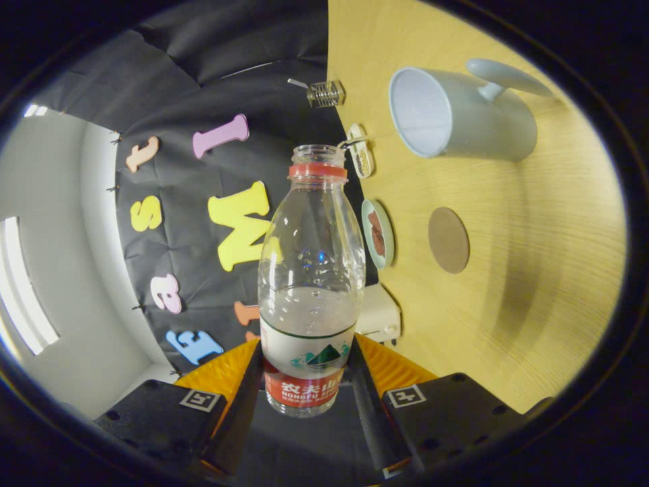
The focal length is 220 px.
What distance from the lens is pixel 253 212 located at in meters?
0.812

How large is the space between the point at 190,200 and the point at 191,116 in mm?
532

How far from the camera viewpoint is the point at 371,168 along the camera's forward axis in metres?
0.488

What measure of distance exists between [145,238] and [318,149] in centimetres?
128.3

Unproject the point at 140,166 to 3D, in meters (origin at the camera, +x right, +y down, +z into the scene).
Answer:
(-1.042, -0.539, 0.873)

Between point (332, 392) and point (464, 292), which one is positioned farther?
point (464, 292)

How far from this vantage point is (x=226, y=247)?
851mm

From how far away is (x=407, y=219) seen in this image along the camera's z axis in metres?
0.419

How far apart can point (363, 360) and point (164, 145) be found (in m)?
1.309

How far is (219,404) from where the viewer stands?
53 millimetres

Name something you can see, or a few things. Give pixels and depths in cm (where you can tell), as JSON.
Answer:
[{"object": "cup", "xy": [459, 111]}, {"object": "table", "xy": [540, 270]}, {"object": "open bottle", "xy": [308, 284], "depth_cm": 9.3}, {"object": "coaster", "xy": [448, 239], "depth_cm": 28.3}]

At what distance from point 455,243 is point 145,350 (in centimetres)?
217.8

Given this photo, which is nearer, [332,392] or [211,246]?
[332,392]

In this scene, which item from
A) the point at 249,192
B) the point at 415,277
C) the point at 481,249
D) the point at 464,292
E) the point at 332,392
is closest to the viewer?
the point at 332,392

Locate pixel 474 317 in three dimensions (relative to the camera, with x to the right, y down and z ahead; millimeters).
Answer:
(202, 108, 229)

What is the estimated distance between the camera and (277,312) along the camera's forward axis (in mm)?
95

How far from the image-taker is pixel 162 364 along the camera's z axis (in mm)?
1153

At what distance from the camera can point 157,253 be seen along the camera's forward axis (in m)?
0.927
